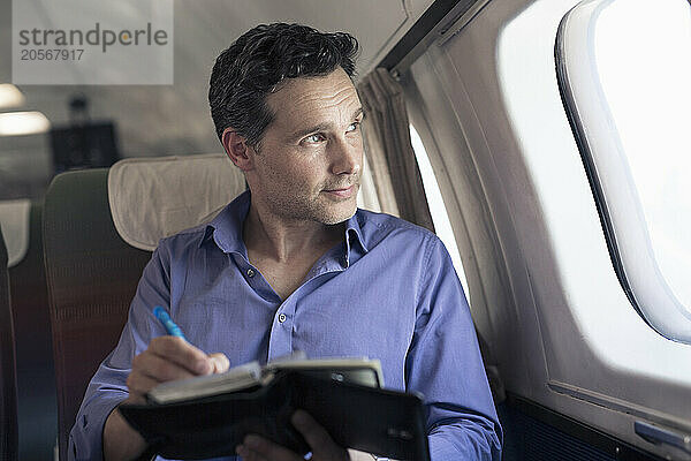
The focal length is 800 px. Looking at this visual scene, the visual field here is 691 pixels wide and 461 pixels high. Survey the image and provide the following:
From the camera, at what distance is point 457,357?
1.68m

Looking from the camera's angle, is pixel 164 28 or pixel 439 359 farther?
pixel 164 28

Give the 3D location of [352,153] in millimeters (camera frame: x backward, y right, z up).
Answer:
(-1704, 16, 164)

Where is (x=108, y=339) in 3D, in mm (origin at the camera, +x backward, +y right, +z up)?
(-2109, -627, -288)

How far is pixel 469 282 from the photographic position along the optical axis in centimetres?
226

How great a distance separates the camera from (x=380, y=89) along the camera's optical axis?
7.25 ft

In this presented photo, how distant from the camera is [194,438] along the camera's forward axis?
51.5 inches

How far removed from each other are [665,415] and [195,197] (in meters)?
1.30

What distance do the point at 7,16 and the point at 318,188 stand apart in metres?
1.05

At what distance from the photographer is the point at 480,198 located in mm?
2064

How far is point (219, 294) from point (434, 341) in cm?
49

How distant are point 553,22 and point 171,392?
1.11m

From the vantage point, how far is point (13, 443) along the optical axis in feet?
6.75

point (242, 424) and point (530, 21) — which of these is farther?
point (530, 21)

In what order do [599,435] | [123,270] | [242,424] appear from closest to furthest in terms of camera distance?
[242,424]
[599,435]
[123,270]

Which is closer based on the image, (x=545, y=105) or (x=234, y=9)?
(x=545, y=105)

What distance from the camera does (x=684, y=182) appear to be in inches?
60.4

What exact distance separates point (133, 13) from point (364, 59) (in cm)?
64

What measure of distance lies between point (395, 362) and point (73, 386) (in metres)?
0.91

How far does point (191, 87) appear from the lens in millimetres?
2174

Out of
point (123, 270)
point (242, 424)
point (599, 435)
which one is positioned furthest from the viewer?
point (123, 270)

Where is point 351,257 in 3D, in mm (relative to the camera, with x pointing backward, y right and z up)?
(-1781, 14, -61)

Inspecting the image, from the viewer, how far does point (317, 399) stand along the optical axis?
48.3 inches
